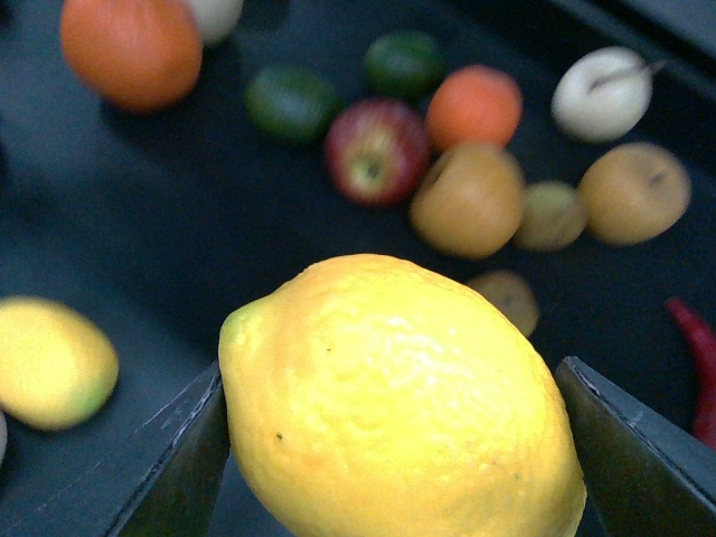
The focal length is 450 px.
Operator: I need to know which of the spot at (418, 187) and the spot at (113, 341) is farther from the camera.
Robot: spot at (418, 187)
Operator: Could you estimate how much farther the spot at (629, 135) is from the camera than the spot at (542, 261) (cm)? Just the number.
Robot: 6.0
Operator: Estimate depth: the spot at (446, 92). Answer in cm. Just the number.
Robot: 36.9
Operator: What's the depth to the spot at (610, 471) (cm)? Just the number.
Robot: 8.1
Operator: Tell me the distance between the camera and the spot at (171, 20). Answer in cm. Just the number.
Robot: 35.2
